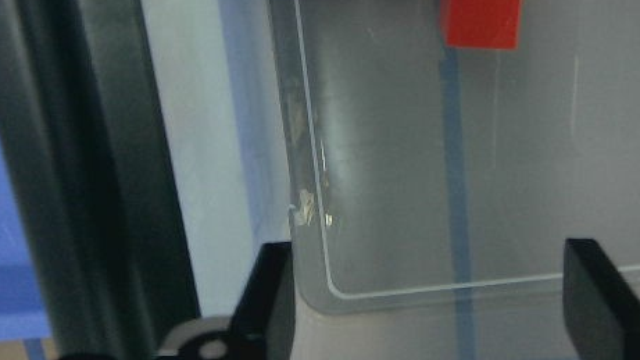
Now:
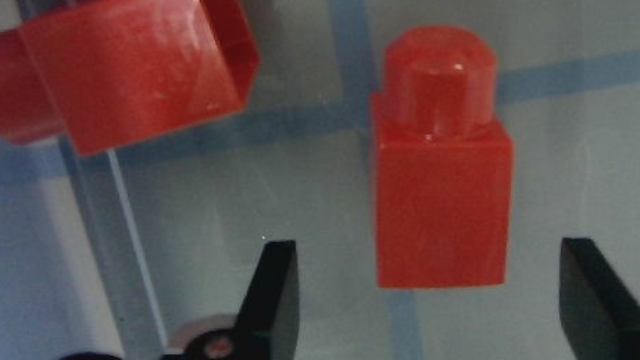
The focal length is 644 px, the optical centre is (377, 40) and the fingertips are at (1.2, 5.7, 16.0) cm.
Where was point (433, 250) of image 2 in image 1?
[476, 24]
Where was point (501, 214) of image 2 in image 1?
[515, 6]
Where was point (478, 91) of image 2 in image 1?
out of view
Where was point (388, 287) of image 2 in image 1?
[449, 44]
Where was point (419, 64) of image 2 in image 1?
out of view
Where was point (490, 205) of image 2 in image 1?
out of view
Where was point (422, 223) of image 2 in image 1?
[471, 7]
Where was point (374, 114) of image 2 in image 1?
out of view
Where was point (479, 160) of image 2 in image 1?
out of view
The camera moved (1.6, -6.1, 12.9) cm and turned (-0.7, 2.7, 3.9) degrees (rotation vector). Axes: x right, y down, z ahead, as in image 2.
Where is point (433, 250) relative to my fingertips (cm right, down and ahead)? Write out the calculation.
In image 1: (476, 24)
Lens distortion: small
Corrected for the turn = (476, 24) rotated by (0.7, -2.7, -3.9) degrees = (444, 11)
Disparity in y = 11 - 250 = -239 px
Pixels from centre = 11 - 40 = -29 px
Depth = (focal length * move down - pixels from centre * move ahead) / disparity = (644 * (-6.1) - (-29) * 12.9) / (-239) = (-3928.4 - (-374.1)) / (-239) = -3554.3 / (-239) = 14.9 cm
Right of the camera = (x - centre x) * depth / focal length = (433 - 377) * 14.9 / 644 = 1.3 cm
Down from the camera = (y - centre y) * depth / focal length = (250 - 40) * 14.9 / 644 = 4.9 cm
Offset = (right, down, depth) - fingertips = (1.3, 4.9, 14.9) - (1.2, 5.7, 16.0) = (0.1, -0.8, -1.1) cm
Would the fingertips close on that exact spot? yes
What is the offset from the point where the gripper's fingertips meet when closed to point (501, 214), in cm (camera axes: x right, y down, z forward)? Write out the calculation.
In image 1: (515, 6)
Lens distortion: small
Corrected for the turn = (515, 6) rotated by (0.7, -2.7, -3.9) degrees = (481, -10)
Disparity in y = -10 - 214 = -224 px
Pixels from centre = -10 - 40 = -50 px
Depth = (focal length * move down - pixels from centre * move ahead) / disparity = (644 * (-6.1) - (-50) * 12.9) / (-224) = (-3928.4 - (-645)) / (-224) = -3283.4 / (-224) = 14.7 cm
Right of the camera = (x - centre x) * depth / focal length = (501 - 377) * 14.7 / 644 = 2.8 cm
Down from the camera = (y - centre y) * depth / focal length = (214 - 40) * 14.7 / 644 = 4.0 cm
Offset = (right, down, depth) - fingertips = (2.8, 4.0, 14.7) - (1.2, 5.7, 16.0) = (1.6, -1.7, -1.3) cm
Would the fingertips close on that exact spot? no
